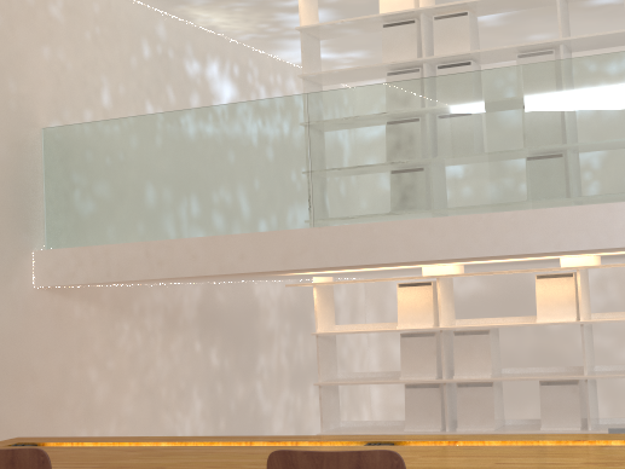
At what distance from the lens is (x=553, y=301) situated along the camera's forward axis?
6567 mm

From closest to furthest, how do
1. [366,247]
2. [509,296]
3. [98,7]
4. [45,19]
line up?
[366,247], [45,19], [98,7], [509,296]

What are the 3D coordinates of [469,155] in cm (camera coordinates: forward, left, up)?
(562, -83, 42)

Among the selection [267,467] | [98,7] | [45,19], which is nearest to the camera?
[267,467]

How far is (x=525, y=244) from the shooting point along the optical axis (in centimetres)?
537

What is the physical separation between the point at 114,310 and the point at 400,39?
265 cm

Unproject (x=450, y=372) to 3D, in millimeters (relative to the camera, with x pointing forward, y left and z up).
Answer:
(6906, -890, -891)

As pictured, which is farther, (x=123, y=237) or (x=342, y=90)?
(x=123, y=237)

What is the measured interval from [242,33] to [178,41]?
77 centimetres

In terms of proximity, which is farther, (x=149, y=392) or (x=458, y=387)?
(x=149, y=392)

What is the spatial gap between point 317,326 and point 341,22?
2.04 m

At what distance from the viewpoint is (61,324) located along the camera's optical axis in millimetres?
6847

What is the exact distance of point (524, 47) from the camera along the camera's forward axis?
21.7 ft

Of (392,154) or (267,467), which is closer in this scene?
(267,467)

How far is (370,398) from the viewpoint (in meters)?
11.4

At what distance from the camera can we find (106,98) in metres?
7.45

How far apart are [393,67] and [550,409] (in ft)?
7.92

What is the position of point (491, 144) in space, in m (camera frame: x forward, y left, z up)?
(5.57, -0.94, 0.47)

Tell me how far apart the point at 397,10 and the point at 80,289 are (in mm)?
2760

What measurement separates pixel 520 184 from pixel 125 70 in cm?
337

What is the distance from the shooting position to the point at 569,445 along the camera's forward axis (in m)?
3.18

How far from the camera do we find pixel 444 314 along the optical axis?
6882 mm

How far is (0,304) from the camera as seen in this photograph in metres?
6.36
